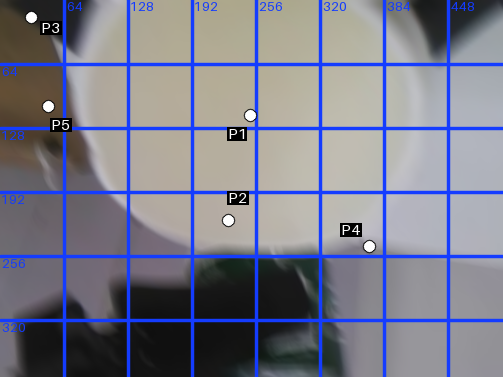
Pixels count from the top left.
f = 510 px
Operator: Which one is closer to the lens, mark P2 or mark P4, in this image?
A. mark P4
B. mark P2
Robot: B
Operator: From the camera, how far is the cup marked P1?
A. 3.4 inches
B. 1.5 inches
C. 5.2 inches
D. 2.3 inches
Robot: C
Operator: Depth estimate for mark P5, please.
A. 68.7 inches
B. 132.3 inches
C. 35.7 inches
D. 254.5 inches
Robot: A
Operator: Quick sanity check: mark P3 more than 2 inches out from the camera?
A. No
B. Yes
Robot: B
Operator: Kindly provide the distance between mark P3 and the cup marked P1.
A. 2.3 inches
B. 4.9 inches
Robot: A
